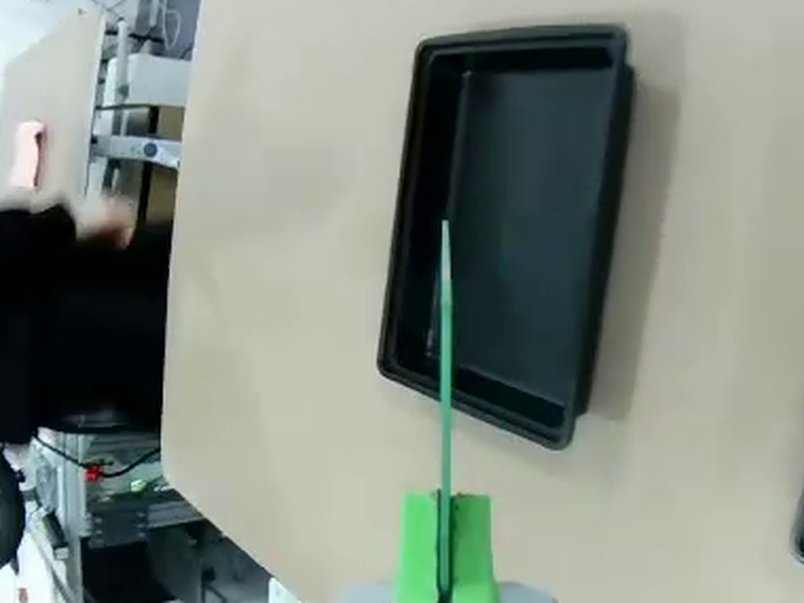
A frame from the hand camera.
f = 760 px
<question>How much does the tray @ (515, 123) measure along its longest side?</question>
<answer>Along its longest axis, the tray @ (515, 123) measures 189 millimeters.</answer>
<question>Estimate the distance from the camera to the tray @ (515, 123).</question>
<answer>Relative to the camera, the tray @ (515, 123) sits at a depth of 383 millimeters.</answer>
